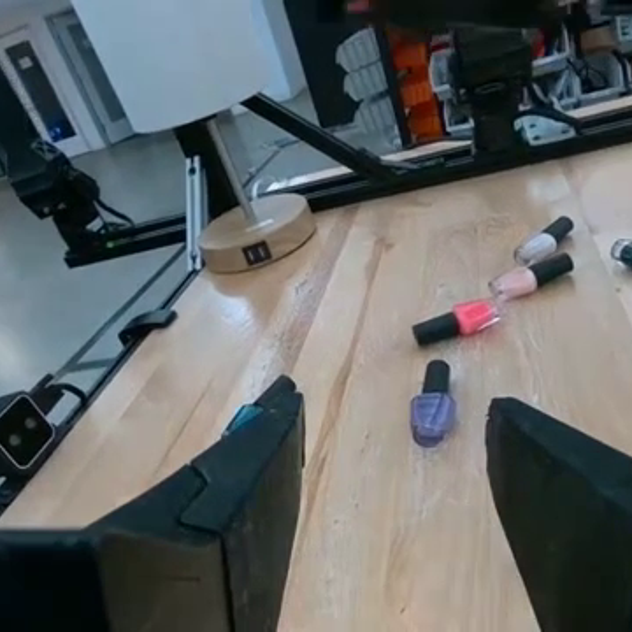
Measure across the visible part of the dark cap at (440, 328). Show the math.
Physical size ≈ 3.3 cm
Edges: (414, 337), (459, 322)
Apparent size = sqrt((459 - 414)^2 + (337 - 322)^2) = 47 px
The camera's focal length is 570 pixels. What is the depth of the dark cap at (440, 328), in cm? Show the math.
Depth = focal length * physical size / apparent size = 570 * 3.3 / 47 = 40.0 cm
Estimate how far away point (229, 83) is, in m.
0.542
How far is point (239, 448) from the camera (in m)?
0.080
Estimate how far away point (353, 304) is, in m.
0.493
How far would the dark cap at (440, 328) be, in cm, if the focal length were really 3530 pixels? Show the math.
Depth = focal length * physical size / apparent size = 3530 * 3.3 / 47 = 247.9 cm
